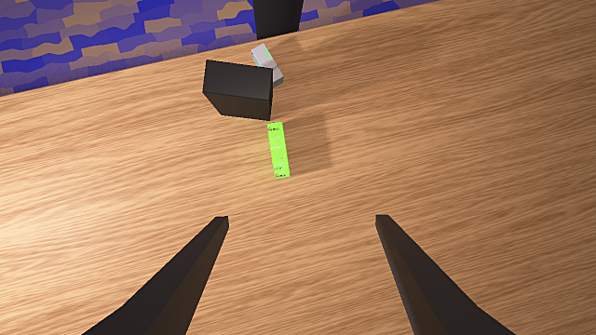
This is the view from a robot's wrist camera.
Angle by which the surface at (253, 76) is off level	0°
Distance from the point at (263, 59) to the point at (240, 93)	12 cm
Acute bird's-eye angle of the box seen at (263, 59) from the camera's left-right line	59°
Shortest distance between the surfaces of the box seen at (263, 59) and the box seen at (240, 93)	1 cm
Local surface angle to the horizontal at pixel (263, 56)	1°
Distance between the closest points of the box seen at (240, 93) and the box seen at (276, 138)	1 cm
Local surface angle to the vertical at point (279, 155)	90°
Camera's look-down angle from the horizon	85°
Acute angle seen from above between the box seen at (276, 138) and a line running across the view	81°
